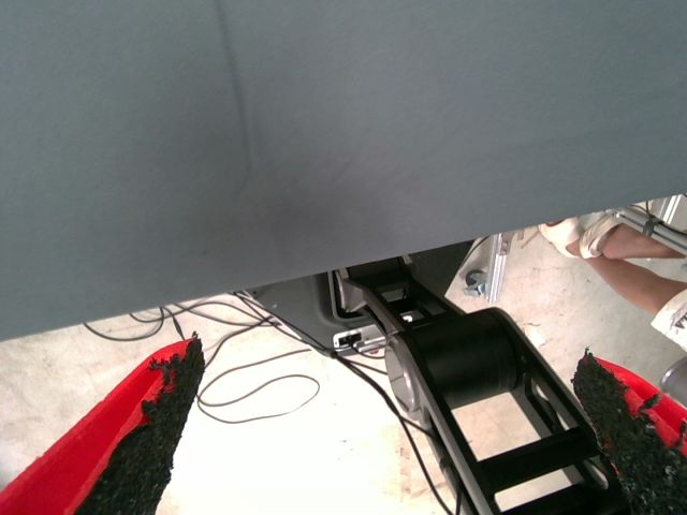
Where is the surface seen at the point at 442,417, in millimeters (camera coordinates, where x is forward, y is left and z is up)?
(481, -106, -179)

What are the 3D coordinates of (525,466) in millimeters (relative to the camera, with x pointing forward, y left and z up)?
(445, -187, -218)

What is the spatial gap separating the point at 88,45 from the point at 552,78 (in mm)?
239

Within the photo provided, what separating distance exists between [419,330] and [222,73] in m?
0.46

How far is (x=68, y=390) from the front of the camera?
1.31 meters

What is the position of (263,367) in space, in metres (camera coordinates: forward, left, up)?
(1.510, 0.314, -0.377)

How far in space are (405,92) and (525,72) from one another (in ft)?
0.24

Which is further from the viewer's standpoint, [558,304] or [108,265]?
[558,304]

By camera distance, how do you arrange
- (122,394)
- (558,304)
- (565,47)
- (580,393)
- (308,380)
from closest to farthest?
(122,394)
(580,393)
(565,47)
(308,380)
(558,304)

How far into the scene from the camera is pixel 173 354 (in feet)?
0.28

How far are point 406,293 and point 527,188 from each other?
0.66 m

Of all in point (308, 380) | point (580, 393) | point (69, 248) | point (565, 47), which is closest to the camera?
point (580, 393)

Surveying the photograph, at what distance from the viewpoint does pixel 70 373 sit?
127.9 centimetres

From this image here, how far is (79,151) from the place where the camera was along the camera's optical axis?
19.1 centimetres

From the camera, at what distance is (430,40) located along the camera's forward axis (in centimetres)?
21.2

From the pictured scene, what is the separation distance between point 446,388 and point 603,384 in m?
0.48

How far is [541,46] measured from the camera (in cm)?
23.2

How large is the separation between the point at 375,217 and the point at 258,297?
2.454 ft

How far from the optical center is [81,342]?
4.056 ft

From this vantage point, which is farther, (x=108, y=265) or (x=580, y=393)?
(x=108, y=265)

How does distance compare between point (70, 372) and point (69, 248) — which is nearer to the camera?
point (69, 248)

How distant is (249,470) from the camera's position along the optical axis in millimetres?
1797

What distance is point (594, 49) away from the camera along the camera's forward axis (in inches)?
9.55
